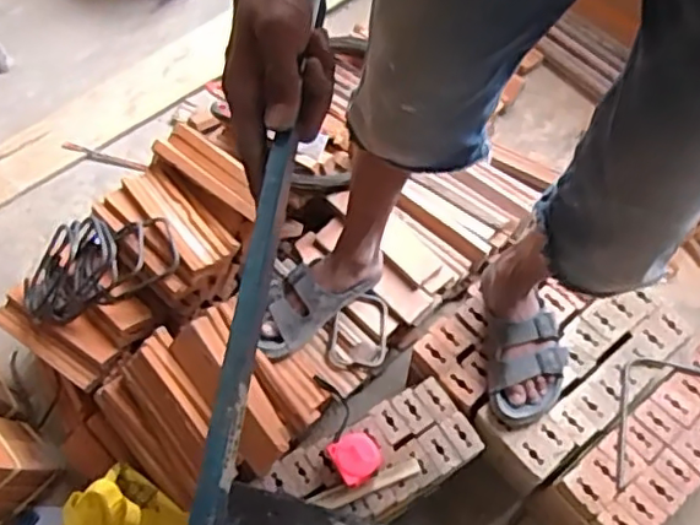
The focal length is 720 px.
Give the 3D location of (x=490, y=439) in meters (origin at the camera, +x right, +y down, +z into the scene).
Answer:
(0.212, 0.268, 1.098)

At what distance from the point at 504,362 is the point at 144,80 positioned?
1099mm

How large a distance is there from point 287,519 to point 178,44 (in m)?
1.561

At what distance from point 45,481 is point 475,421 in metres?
0.749

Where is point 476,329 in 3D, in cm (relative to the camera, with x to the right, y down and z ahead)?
(19.9, 10.6, 115.6)

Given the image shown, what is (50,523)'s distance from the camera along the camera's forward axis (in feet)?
4.145

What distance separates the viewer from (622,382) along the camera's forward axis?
3.626ft

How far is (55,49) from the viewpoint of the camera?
67.75 inches

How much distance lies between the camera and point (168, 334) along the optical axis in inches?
43.64

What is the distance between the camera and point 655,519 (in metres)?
1.017

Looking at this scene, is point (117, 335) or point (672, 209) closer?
point (672, 209)

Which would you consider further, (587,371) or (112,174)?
(112,174)

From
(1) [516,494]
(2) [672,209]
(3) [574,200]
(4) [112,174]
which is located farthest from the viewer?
(4) [112,174]

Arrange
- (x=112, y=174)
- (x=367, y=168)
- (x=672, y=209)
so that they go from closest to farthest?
(x=672, y=209) → (x=367, y=168) → (x=112, y=174)

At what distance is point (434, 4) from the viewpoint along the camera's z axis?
65.7 centimetres

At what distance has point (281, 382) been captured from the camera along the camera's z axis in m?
1.117

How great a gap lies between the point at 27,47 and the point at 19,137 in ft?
0.858

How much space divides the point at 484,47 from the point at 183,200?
0.616m

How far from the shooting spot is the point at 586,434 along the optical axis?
1074 mm

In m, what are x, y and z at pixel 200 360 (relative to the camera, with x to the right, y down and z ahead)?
(-0.225, 0.146, 1.070)

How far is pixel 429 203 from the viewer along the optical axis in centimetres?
126.4

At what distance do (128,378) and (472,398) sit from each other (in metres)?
0.527

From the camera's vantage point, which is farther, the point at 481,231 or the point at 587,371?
the point at 481,231
